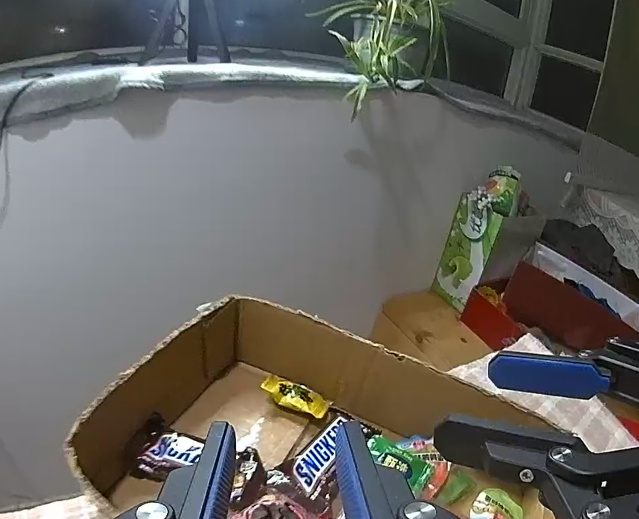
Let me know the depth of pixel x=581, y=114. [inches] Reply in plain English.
The distance between the lens and pixel x=581, y=114 is 67.3 in.
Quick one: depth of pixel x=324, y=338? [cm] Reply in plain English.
Pixel x=324, y=338 appears at a camera distance of 26.9 cm.
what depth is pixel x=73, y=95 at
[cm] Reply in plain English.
The range from the camera to pixel x=73, y=95 is 39.3 cm.
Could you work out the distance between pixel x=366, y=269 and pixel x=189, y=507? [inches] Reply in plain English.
The real-world distance between pixel x=366, y=269 and pixel x=189, y=507 is approximately 28.8 in.
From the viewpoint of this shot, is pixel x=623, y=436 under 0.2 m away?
nope
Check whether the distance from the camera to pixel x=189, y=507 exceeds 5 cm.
yep
